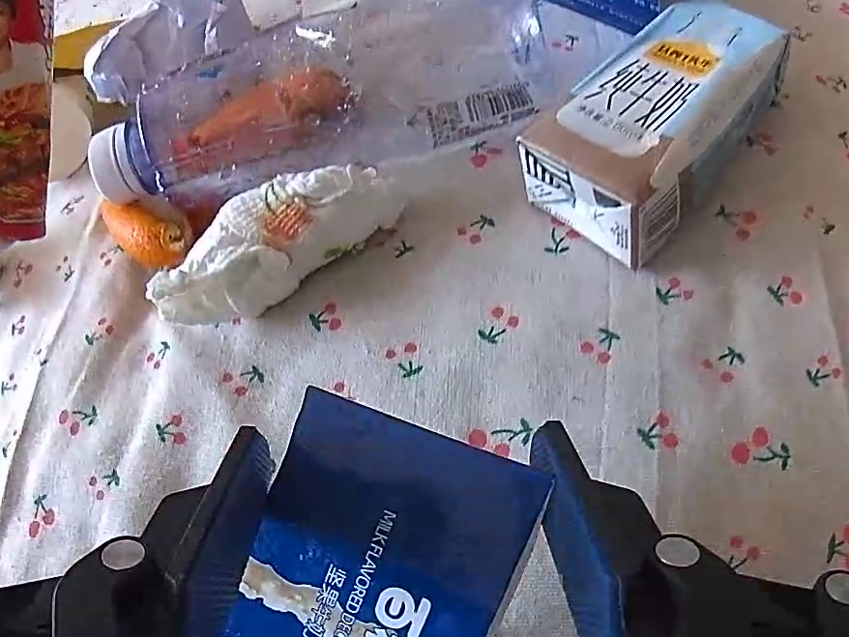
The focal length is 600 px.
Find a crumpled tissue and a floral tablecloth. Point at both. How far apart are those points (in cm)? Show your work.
Crumpled tissue: pixel (269, 243), depth ~ 19.5 cm
Floral tablecloth: pixel (791, 388), depth ~ 16.0 cm
Difference across the image ~ 17.5 cm
Depth difference = 19.5 - 16.0 = 3.5 cm
Straight-line distance = sqrt(difference across the image**2 + depth difference**2) = sqrt(17.5**2 + 3.5**2) = 17.8 cm
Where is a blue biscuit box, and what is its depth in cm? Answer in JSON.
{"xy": [375, 610], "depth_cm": 10.0}
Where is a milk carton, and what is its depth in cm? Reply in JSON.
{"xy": [665, 117], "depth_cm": 17.8}
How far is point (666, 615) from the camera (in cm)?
6.4
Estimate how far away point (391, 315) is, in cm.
20.4
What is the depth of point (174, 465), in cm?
19.3
